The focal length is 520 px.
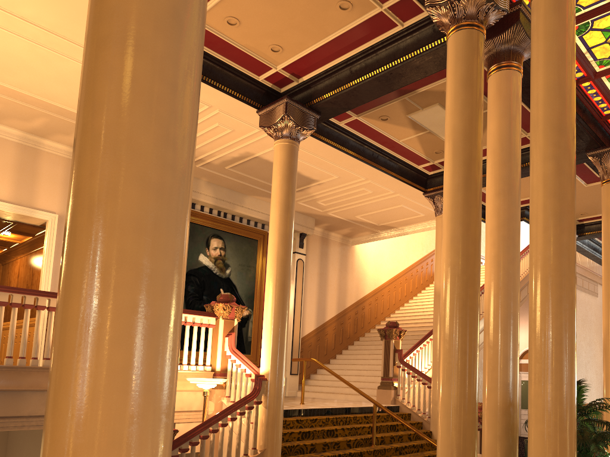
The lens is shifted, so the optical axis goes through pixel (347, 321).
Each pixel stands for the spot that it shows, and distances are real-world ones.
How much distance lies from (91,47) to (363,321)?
14.9 metres

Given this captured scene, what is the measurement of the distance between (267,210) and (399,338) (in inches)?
186

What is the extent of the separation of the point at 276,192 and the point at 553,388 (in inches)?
189

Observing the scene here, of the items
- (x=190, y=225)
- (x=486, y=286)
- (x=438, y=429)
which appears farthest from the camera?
(x=190, y=225)

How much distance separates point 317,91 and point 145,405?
677 cm

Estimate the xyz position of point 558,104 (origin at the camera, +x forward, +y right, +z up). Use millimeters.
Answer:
(4123, 1669, 1723)

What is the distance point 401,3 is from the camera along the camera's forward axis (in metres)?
5.72

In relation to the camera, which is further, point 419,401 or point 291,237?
point 419,401

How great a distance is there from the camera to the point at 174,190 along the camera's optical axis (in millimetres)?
1535

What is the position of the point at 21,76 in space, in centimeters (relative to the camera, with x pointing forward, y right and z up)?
(759, -480, 358)

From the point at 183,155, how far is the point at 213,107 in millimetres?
7527

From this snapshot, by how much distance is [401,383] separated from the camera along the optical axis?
11.3 meters

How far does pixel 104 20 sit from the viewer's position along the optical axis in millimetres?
1502

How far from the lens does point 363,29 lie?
616 cm

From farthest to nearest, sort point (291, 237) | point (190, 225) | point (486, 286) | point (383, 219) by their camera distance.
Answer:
point (383, 219) > point (190, 225) > point (291, 237) > point (486, 286)

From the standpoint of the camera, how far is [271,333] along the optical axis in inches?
276

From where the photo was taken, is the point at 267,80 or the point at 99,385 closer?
the point at 99,385

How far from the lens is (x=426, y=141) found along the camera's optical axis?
29.5ft

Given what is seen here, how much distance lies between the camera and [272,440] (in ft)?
22.6

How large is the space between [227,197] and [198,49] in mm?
10721

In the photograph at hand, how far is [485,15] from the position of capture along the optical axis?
485 cm

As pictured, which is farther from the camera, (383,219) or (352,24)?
(383,219)

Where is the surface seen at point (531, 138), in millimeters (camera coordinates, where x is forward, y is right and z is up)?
(4286, 1512, 1510)
